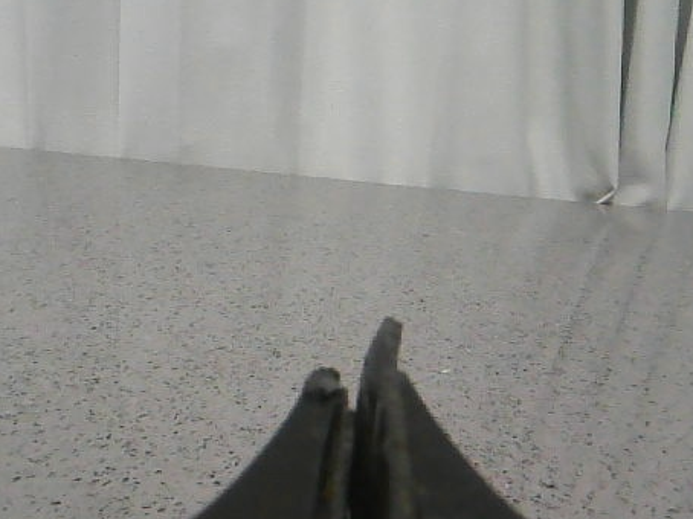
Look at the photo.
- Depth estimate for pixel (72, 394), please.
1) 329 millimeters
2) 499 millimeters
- 1
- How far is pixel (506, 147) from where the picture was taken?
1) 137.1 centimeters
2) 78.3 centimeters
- 2
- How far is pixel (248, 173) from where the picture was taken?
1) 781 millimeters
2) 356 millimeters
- 1
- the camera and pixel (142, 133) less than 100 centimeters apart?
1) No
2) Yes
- 2
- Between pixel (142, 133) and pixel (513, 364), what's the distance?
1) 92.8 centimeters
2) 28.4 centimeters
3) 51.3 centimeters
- 3
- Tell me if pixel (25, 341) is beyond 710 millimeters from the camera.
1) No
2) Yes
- 1
